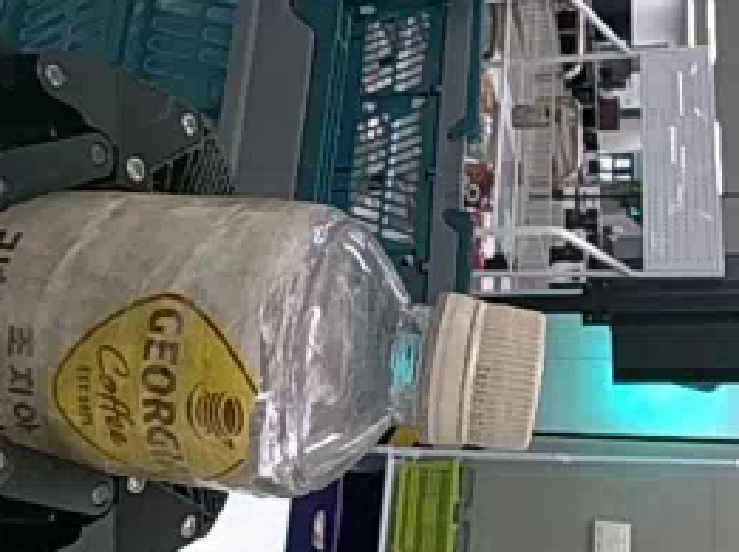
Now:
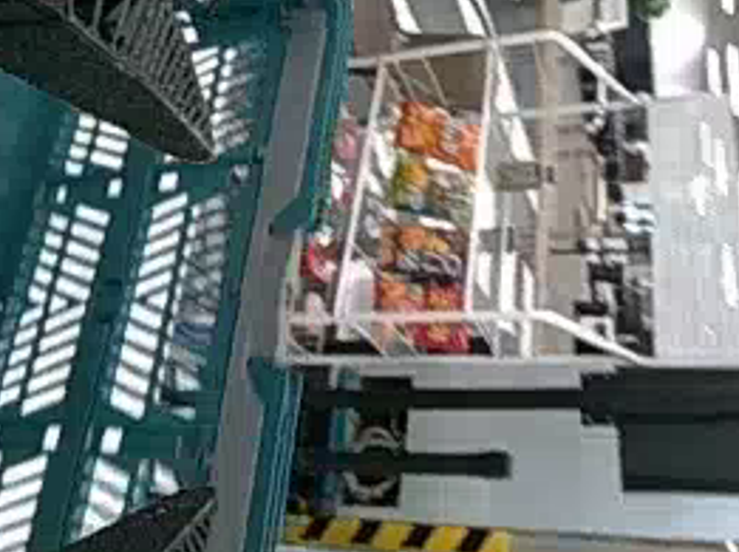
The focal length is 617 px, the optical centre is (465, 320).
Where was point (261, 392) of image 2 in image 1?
[454, 227]
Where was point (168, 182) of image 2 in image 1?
[369, 107]
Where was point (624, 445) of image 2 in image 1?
[615, 344]
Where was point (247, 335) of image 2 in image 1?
[441, 197]
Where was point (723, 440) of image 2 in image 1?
[696, 335]
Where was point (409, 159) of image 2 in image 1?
hidden
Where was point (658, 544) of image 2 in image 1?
[636, 440]
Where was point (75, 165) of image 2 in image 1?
hidden
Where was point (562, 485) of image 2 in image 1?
[554, 392]
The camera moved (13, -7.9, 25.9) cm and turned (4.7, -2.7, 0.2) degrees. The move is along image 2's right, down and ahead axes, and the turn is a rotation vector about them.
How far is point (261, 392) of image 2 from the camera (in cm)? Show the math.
In image 1: (454, 227)
Lens distortion: small
With the camera's turn undone = (454, 227) rotated by (-4.7, 2.7, -0.2) degrees = (483, 278)
Parallax in x = 483 - 261 = 222 px
Pixels from centre = 483 - 465 = 18 px
Depth = (focal length * move right - pixels from centre * move ahead) / parallax = (617 * 13 - 18 * 25.9) / 222 = (8021 - 466.2) / 222 = 7554.8 / 222 = 34.0 cm
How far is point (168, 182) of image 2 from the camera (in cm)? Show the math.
In image 1: (369, 107)
Lens distortion: small
With the camera's turn undone = (369, 107) rotated by (-4.7, 2.7, -0.2) degrees = (400, 164)
Parallax in x = 400 - 168 = 232 px
Pixels from centre = 400 - 465 = -65 px
Depth = (focal length * move right - pixels from centre * move ahead) / parallax = (617 * 13 - (-65) * 25.9) / 232 = (8021 - (-1683.5)) / 232 = 9704.5 / 232 = 41.8 cm
